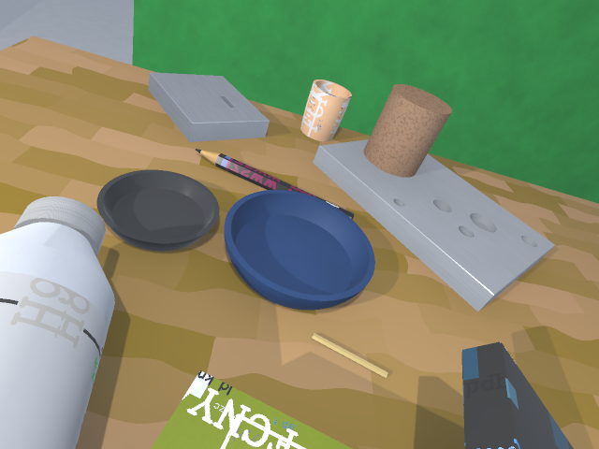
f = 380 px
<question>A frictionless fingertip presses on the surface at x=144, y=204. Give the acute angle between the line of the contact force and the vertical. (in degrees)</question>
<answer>0 degrees</answer>
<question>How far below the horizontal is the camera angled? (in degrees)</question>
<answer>37 degrees</answer>
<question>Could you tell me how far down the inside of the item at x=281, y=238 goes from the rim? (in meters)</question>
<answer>0.014 m</answer>
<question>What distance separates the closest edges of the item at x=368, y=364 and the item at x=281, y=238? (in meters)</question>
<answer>0.012 m</answer>
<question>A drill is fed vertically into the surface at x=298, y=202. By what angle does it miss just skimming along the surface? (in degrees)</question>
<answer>16 degrees</answer>
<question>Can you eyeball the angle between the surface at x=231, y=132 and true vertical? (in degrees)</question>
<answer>0 degrees</answer>
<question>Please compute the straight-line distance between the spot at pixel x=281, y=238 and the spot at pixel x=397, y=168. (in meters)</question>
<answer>0.128 m</answer>
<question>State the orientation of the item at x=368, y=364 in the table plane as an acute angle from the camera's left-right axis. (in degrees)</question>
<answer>22 degrees</answer>
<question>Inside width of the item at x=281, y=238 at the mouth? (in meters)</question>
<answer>0.081 m</answer>
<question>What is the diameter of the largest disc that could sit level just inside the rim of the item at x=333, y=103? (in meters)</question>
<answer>0.032 m</answer>
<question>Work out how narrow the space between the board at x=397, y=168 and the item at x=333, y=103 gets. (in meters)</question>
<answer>0.025 m</answer>
